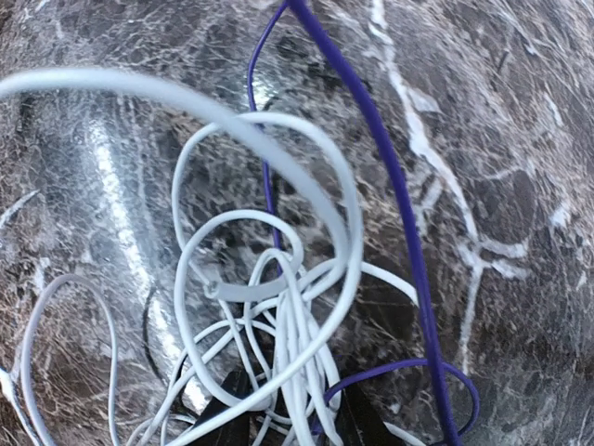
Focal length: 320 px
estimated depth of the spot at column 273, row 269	10 cm
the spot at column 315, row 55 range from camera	11 cm
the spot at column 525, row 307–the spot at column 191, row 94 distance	15 cm
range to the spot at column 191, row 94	11 cm
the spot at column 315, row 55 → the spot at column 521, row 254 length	11 cm
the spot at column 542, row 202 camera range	10 cm
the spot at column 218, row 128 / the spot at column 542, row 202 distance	13 cm
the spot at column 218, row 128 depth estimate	10 cm
